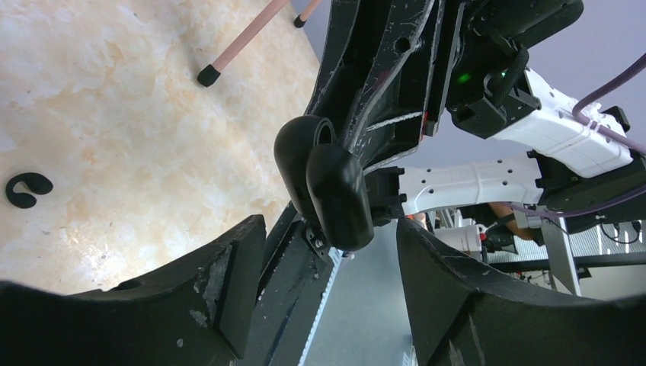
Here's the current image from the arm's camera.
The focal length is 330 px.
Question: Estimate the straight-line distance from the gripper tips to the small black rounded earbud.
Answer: The small black rounded earbud lies roughly 23.7cm from the fingertips.

